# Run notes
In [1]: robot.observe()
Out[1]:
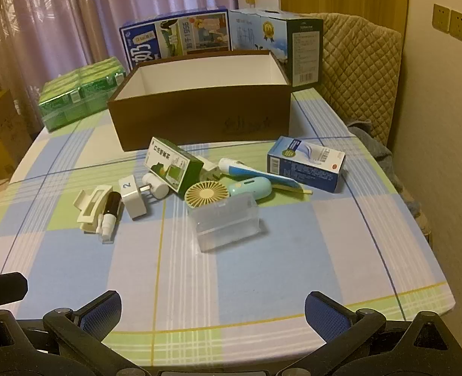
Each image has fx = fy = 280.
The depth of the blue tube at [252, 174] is 43.8 cm.
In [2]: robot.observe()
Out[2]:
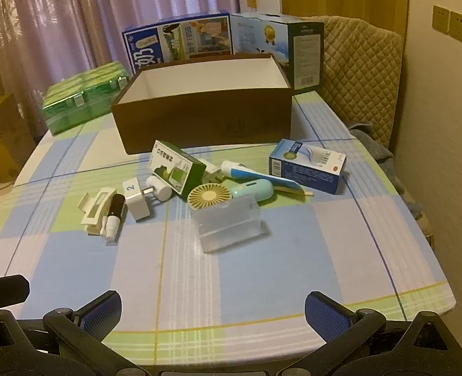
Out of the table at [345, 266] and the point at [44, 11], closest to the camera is the table at [345, 266].
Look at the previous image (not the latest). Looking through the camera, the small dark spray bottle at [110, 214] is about 40.3 cm away.
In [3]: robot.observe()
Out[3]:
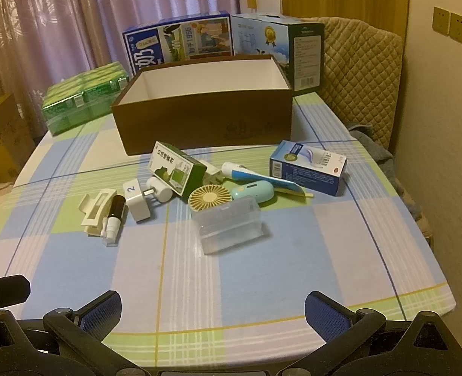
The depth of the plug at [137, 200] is 40.0 cm.
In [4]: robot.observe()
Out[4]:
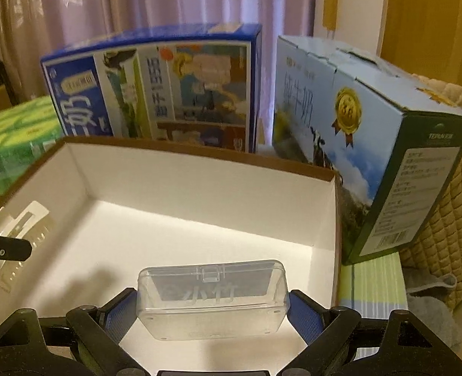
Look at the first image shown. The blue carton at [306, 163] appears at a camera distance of 42.6 cm.
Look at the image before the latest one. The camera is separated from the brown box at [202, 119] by 52.1 cm.
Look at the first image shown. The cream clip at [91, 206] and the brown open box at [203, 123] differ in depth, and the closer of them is the cream clip.
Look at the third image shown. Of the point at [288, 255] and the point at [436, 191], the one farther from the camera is the point at [436, 191].
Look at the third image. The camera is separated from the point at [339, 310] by 9.5 cm.
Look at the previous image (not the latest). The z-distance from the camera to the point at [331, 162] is 43.9 cm.
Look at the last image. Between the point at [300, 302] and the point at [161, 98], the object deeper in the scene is the point at [161, 98].
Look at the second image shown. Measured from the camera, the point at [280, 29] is 61.5 cm away.
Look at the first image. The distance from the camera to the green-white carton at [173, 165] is 44.0 cm.
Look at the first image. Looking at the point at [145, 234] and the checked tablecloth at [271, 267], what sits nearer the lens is the checked tablecloth at [271, 267].
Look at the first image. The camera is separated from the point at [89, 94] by 68.2 cm.
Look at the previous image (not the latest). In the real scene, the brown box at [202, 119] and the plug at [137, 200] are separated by 20.8 cm, point to point.
